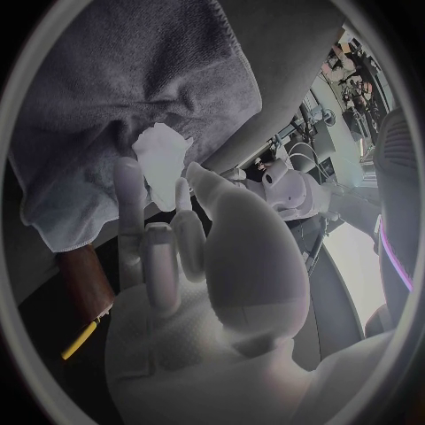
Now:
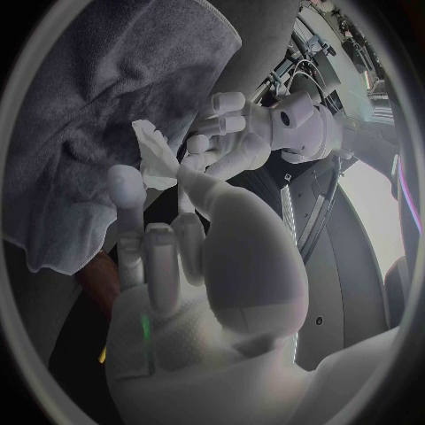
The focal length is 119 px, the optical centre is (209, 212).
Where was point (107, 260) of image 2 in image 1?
[93, 256]
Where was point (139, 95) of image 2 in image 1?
[181, 120]
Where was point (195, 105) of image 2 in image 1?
[212, 147]
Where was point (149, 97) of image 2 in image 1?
[186, 126]
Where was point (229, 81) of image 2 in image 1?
[243, 135]
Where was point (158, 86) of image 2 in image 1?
[196, 120]
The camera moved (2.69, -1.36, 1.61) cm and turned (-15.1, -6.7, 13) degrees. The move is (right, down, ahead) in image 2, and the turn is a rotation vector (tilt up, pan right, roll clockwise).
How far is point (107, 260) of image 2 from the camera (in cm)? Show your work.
In image 1: (93, 256)
Lens distortion: too large to triangulate
Depth by eye ≈ 18.8 cm
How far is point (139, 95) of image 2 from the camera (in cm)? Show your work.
In image 1: (181, 120)
Lens distortion: too large to triangulate
Depth by eye ≈ 8.1 cm
